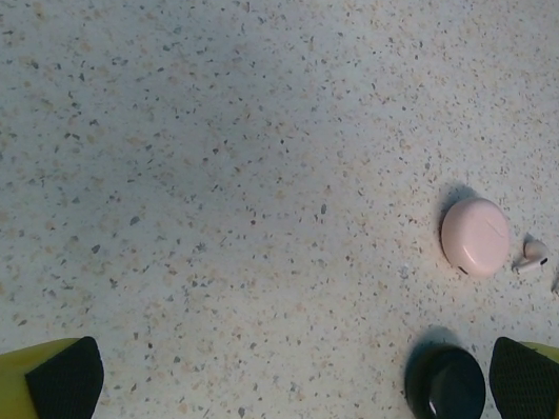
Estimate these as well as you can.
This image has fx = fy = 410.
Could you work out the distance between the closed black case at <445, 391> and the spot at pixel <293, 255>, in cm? About 10.9 cm.
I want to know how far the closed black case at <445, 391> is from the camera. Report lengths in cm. About 21.3 cm.
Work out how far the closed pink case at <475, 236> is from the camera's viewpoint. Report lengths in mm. About 241 mm.
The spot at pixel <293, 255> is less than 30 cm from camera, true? Yep.
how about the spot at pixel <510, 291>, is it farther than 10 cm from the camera Yep.
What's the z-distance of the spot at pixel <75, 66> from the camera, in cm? About 17.3 cm.
